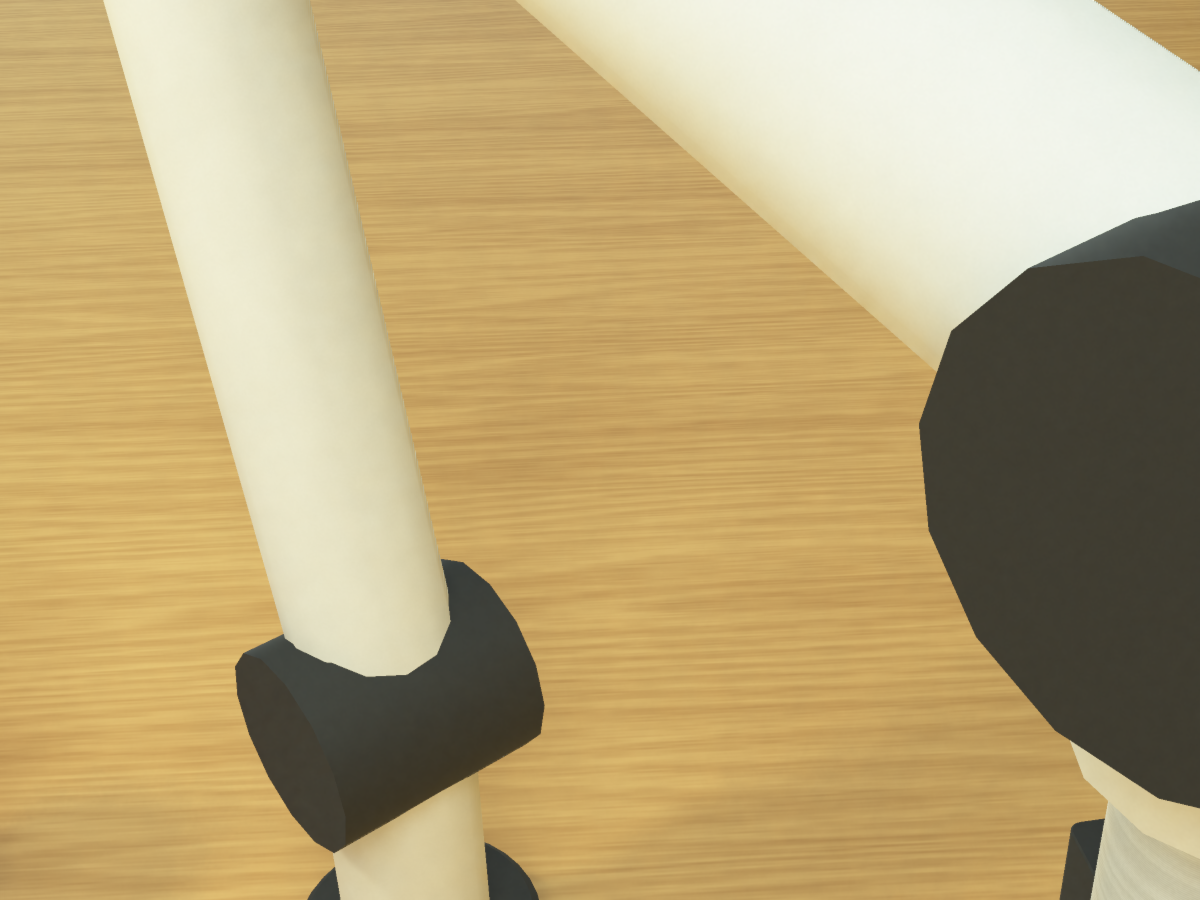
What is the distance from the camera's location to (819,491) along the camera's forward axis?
110.0cm

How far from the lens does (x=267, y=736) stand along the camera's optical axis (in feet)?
2.165

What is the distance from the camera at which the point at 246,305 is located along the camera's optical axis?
1.846 ft

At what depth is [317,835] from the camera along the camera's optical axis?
0.655m

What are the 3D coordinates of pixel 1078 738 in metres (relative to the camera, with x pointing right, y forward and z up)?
(0.080, 0.259, -0.049)

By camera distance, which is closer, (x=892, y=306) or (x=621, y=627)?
(x=892, y=306)

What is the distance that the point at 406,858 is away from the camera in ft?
2.213

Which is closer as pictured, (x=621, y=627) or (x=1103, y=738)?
(x=1103, y=738)

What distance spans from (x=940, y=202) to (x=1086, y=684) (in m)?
0.084

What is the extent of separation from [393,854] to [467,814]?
37mm

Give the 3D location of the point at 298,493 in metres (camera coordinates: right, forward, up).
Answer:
(-0.116, 0.592, -0.017)

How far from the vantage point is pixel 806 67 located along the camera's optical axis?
0.915 feet

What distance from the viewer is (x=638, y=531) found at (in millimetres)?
1065

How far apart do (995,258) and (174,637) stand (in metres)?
0.813

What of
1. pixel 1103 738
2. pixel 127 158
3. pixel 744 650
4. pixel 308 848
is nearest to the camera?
pixel 1103 738

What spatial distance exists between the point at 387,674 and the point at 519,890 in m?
0.193

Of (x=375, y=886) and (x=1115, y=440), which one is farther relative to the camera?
(x=375, y=886)

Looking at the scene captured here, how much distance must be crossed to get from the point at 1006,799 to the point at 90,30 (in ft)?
5.238

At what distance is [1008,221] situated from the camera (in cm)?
25.5

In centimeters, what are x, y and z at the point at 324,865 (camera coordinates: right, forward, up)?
(-14.7, 82.4, -22.2)

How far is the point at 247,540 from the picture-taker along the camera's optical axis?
3.496ft

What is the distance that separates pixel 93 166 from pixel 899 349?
34.40 inches

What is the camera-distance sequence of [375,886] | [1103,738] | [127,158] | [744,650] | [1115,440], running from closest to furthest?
[1115,440], [1103,738], [375,886], [744,650], [127,158]
